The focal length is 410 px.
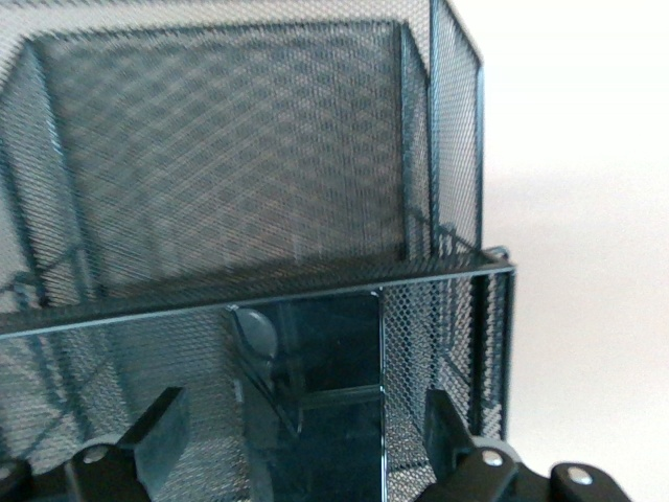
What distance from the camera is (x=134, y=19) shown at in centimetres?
25.7

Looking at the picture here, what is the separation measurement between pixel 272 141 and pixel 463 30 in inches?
5.80

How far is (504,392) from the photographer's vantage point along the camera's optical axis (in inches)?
7.97

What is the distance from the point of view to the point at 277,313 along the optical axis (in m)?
0.18

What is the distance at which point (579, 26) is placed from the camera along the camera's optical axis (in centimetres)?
30.2

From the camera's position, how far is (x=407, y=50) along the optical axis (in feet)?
0.90

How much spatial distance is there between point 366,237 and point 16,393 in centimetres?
23.4

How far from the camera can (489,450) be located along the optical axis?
10.8 cm

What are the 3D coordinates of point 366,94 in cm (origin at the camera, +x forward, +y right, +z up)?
(28.9, 2.1, 11.3)

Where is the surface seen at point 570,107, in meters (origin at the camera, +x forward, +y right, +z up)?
(0.317, 0.185, 0.115)

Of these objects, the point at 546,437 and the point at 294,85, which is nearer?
the point at 294,85

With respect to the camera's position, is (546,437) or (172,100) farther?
(546,437)

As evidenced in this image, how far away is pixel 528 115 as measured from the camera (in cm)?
31.4

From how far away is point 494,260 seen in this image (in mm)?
183

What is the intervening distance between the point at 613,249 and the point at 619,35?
174 mm

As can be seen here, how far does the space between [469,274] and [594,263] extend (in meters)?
0.26

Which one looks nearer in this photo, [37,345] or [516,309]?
[37,345]
